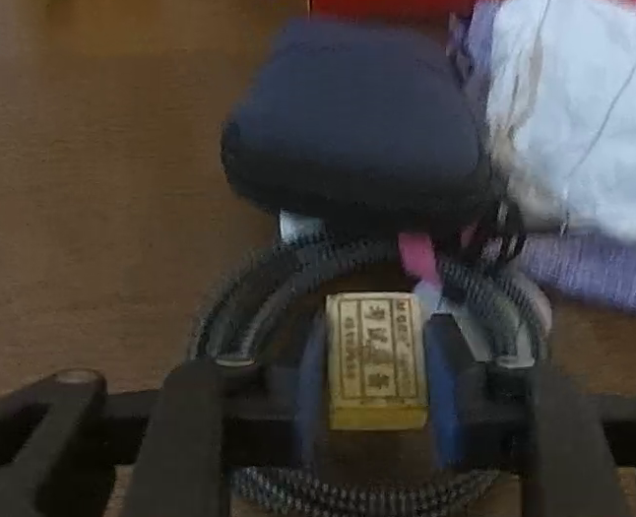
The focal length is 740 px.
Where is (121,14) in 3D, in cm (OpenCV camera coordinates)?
(-10.2, -12.2, 35.2)

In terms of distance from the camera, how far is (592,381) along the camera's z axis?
196 mm

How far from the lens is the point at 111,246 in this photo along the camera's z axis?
23.6cm

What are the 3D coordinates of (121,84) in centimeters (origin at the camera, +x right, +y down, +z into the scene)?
(-8.6, -7.3, 30.4)

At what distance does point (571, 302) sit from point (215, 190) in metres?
0.13

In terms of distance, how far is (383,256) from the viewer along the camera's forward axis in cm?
20.5

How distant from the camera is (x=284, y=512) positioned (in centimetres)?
16.8

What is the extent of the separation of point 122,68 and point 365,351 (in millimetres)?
226

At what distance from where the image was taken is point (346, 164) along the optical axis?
0.17m

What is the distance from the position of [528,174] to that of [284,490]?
13.6 cm

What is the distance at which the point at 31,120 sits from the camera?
0.28m

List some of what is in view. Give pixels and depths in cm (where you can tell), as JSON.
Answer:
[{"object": "braided cable coil", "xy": [354, 499]}, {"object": "small yellow block", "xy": [374, 365], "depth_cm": 13.3}]

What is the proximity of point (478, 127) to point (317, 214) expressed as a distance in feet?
0.17

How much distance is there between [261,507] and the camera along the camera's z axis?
0.17 m

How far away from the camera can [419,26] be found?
1.105ft

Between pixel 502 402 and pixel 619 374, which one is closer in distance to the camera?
pixel 502 402

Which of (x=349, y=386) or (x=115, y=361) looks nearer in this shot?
(x=349, y=386)

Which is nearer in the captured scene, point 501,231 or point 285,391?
point 285,391
